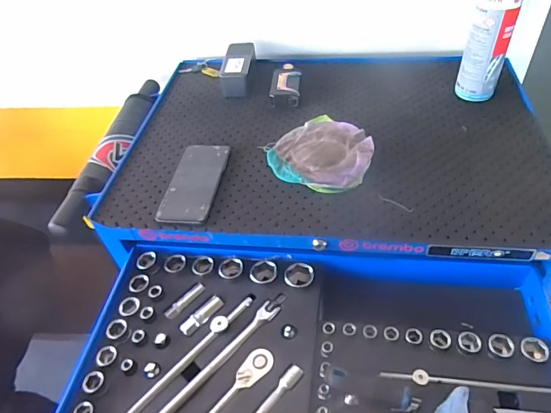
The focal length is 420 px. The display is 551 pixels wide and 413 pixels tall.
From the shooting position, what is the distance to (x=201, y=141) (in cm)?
71.5

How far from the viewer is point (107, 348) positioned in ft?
1.797

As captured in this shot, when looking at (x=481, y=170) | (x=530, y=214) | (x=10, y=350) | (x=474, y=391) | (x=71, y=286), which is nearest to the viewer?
(x=474, y=391)

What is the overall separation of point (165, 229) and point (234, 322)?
6.38 inches

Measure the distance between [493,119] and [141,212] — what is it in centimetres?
57.6

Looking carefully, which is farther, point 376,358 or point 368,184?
point 368,184

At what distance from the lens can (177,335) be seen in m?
0.568

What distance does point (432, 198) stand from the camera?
578mm

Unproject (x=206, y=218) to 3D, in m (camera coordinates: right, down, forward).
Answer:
(-0.096, 0.017, 0.589)

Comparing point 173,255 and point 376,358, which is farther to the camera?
point 173,255

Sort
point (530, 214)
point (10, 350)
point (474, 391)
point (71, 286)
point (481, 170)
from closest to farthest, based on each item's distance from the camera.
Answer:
1. point (474, 391)
2. point (530, 214)
3. point (481, 170)
4. point (10, 350)
5. point (71, 286)

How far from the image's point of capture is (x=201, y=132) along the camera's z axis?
0.734 metres

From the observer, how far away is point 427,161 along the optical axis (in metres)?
0.629

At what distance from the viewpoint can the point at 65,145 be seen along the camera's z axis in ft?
5.855

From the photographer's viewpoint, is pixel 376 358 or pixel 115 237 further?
pixel 115 237

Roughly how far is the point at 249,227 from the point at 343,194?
0.142 m

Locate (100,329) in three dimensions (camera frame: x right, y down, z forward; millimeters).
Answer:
(-236, 165, 568)

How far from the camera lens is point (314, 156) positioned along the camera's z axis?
0.631 m

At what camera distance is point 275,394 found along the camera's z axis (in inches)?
19.79

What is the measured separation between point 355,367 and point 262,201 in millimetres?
255

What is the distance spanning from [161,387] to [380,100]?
0.581 metres

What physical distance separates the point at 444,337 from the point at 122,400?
1.329 feet

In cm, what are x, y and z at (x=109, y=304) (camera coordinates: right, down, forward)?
(-23.3, 13.8, 59.3)
